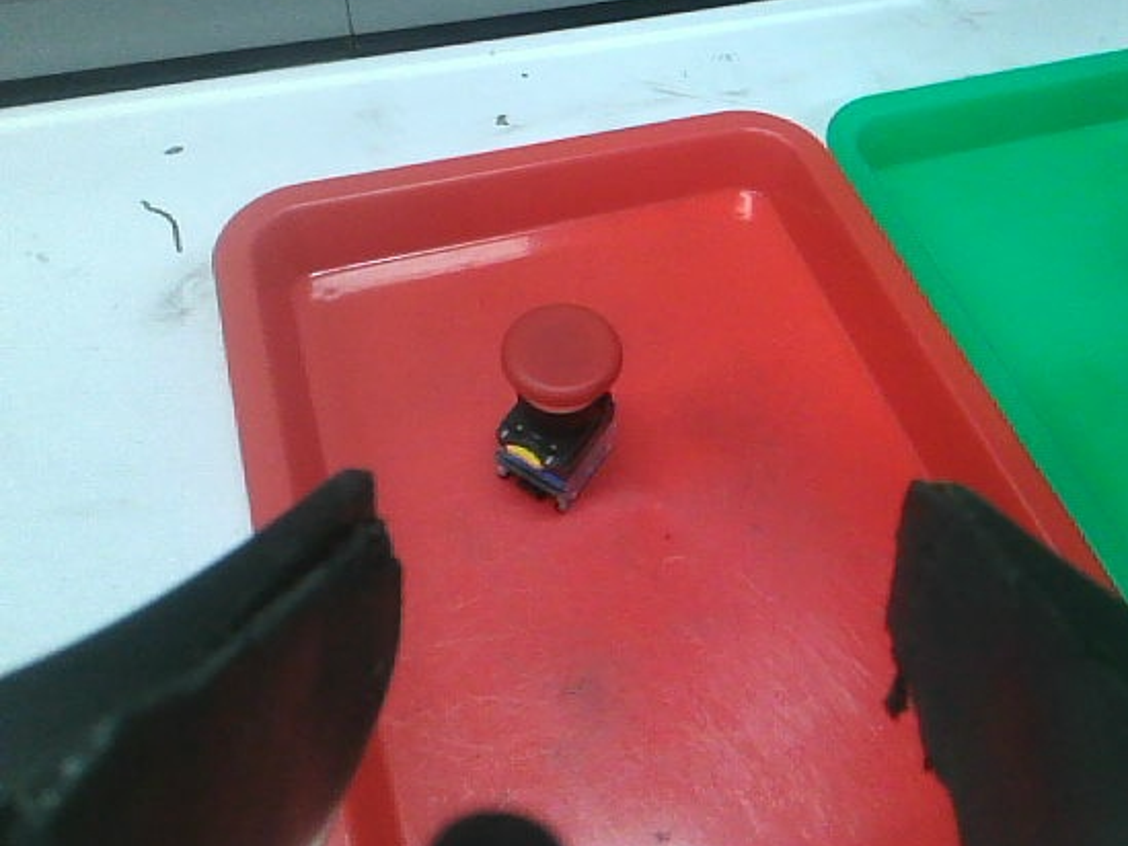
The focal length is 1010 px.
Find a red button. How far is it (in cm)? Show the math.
Location: (559, 350)
Endpoints: (502, 358), (621, 358)
Apparent span = 621 - 502 = 119 px
Real span ≈ 3.7 cm
Depth = focal length * real span / apparent span = 1010 * 3.7 / 119 = 31.4 cm
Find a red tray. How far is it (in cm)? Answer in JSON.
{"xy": [650, 668], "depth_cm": 33.1}
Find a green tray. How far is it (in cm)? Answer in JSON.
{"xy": [1102, 216], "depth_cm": 49.0}
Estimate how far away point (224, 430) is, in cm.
37.2
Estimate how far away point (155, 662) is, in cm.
7.1
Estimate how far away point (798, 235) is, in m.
0.452
